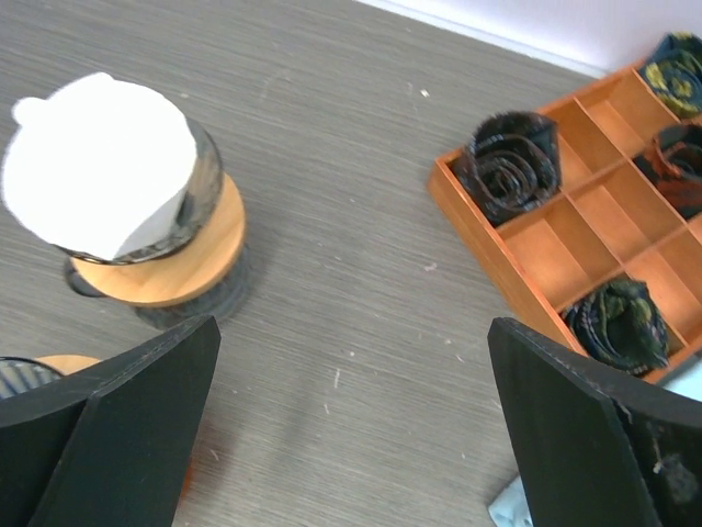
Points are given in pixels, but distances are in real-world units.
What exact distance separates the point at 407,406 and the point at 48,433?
35.6 cm

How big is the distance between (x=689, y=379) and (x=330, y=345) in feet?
0.96

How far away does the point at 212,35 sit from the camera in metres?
0.54

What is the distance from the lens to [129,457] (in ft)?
0.31

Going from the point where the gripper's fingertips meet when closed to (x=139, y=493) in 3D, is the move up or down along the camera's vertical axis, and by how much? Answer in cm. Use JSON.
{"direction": "down", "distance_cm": 2.8}

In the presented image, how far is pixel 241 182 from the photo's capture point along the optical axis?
1.546 feet

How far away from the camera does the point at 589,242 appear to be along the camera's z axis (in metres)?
0.43

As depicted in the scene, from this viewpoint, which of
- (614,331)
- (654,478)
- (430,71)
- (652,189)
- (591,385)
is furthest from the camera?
(430,71)

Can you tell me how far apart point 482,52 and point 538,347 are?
0.54m

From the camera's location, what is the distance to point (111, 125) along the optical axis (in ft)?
0.87

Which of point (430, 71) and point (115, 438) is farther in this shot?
point (430, 71)

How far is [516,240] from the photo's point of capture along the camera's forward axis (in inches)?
18.21

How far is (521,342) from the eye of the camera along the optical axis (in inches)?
4.76

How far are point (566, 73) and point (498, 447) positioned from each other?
436 millimetres

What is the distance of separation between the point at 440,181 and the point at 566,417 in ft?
1.23

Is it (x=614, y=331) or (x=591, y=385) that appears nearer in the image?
(x=591, y=385)

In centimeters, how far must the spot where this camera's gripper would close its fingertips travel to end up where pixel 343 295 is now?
28.4

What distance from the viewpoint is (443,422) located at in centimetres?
39.7

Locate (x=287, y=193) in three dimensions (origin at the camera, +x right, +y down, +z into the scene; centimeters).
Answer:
(-6.2, -6.8, 47.0)

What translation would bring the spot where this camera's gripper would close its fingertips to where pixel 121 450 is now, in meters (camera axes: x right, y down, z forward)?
(-0.044, 0.016, -0.059)

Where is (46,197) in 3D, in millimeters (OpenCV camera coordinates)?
(-159, -35, 249)

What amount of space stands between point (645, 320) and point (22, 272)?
0.52 m

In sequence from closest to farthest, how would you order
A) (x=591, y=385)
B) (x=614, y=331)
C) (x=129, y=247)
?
(x=591, y=385), (x=129, y=247), (x=614, y=331)

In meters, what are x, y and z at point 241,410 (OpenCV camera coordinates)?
(-0.089, 0.120, 0.390)

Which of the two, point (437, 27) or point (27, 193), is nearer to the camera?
point (27, 193)

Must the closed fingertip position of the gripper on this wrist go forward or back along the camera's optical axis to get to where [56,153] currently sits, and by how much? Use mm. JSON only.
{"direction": "forward", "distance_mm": 109}

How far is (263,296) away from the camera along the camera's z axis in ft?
1.40
